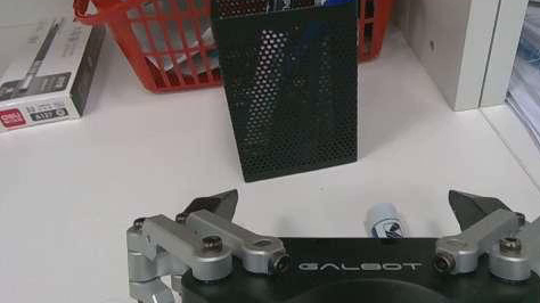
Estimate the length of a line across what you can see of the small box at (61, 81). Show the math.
True size ≈ 6.8 cm
Opposite edges: (11, 64), (89, 91)
Size in the image = √((89 - 11)² + (91 - 64)²) = 83 px
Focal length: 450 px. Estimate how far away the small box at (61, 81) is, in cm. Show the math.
Distance from the camera = focal length × true size / size in the image = 450 × 6.8 / 83 = 36.9 cm
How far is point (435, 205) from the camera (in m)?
0.253
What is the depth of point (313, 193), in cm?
26.5
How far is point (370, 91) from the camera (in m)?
0.343
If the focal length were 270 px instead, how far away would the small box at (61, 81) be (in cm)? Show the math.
Distance from the camera = focal length × true size / size in the image = 270 × 6.8 / 83 = 22.1 cm
